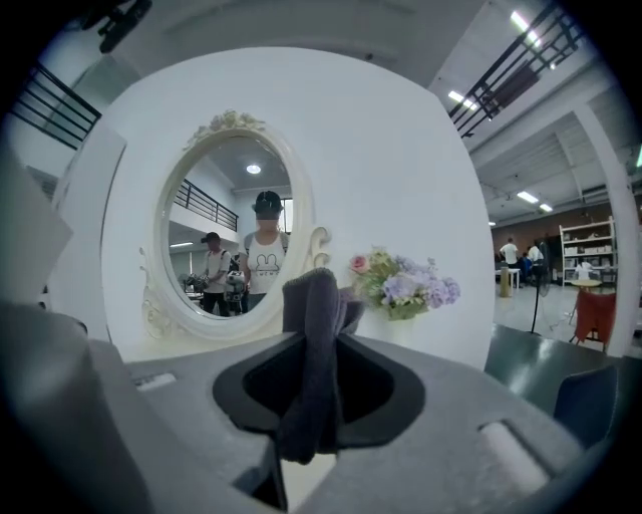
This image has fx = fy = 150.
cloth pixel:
(314,340)
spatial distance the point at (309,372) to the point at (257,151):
22.6 in.
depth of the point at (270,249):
15.6 in.
